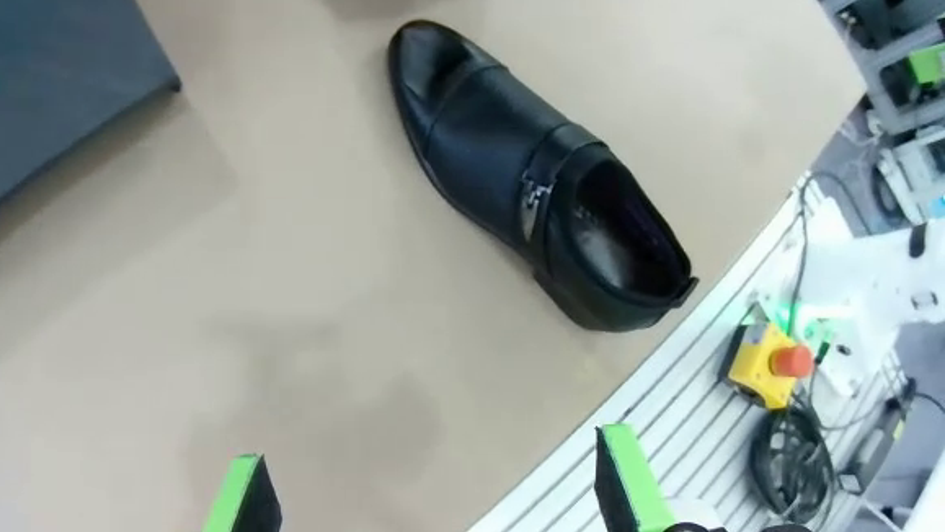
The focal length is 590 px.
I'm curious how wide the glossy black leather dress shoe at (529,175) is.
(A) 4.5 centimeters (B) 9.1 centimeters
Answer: (B) 9.1 centimeters
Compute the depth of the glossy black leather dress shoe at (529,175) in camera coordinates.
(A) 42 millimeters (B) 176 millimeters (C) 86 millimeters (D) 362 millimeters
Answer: (D) 362 millimeters
